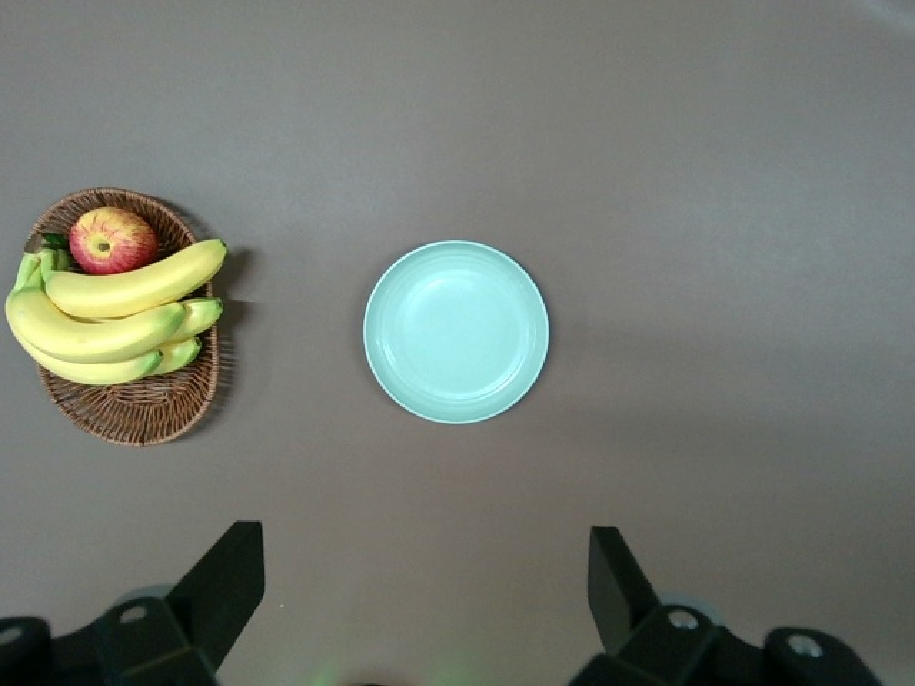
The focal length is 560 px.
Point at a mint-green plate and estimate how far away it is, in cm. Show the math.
Pixel: (455, 327)
Endpoints: (363, 332), (548, 332)
Apparent size = 548 − 363 = 185 px
True size ≈ 19.9 cm
Depth = focal length × true size ÷ apparent size = 560 × 19.9 ÷ 185 = 60.2 cm
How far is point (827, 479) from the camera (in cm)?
63.9
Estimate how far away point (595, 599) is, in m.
0.141
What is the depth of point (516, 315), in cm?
60.6
